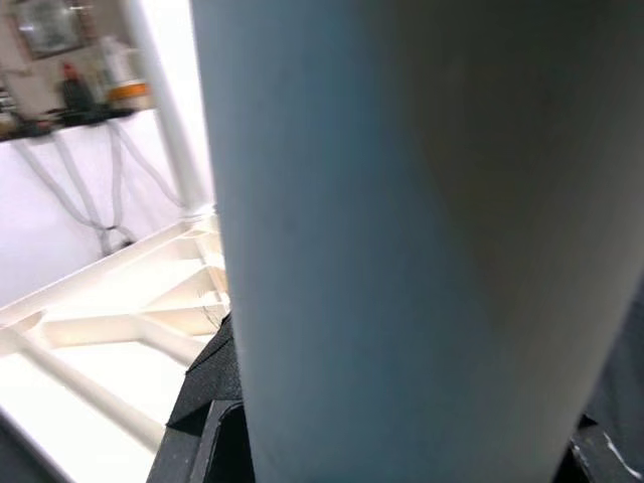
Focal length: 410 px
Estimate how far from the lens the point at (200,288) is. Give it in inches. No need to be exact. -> 13 inches
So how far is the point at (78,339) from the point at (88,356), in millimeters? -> 29 millimeters
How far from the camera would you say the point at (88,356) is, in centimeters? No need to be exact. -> 29 centimeters
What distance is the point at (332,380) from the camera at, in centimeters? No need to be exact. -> 5 centimeters
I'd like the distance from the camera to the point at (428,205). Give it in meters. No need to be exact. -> 0.04 meters
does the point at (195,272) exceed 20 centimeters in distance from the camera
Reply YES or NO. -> YES
